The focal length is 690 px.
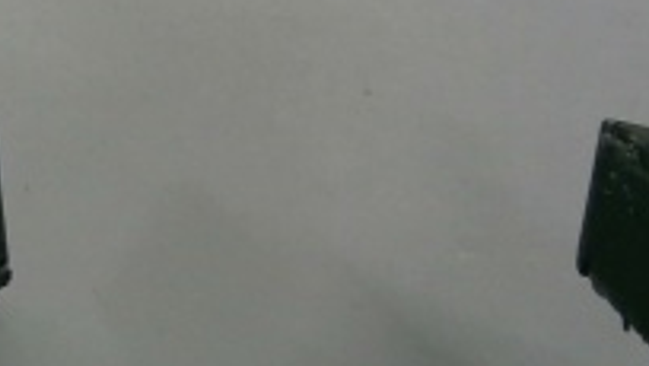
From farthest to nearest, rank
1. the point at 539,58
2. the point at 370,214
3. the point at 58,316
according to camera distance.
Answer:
the point at 539,58
the point at 370,214
the point at 58,316

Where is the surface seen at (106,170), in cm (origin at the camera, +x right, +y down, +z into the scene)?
(-4.6, -0.2, 14.1)

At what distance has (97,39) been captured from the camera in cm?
15.4

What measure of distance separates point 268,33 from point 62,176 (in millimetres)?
59

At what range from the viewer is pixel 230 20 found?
0.163 metres

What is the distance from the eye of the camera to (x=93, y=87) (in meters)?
0.148

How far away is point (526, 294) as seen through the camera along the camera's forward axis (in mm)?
148

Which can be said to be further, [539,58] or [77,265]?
[539,58]

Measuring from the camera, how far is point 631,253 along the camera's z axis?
90 mm

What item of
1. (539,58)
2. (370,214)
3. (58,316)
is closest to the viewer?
(58,316)

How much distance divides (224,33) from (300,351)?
0.075 metres

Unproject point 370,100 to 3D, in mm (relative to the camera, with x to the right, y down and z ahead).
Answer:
(10, -19, 161)

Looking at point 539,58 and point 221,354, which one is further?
point 539,58

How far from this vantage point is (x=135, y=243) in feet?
0.445

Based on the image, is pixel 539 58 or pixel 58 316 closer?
pixel 58 316

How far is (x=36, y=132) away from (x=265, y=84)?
52 millimetres

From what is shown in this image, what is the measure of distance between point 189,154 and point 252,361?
0.045 metres

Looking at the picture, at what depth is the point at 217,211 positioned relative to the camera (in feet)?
0.466

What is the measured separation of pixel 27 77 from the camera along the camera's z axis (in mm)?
146

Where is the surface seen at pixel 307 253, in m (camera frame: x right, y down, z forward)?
(-0.004, 0.014, 0.142)

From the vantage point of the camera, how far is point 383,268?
0.144m

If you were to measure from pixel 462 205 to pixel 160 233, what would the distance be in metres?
0.064
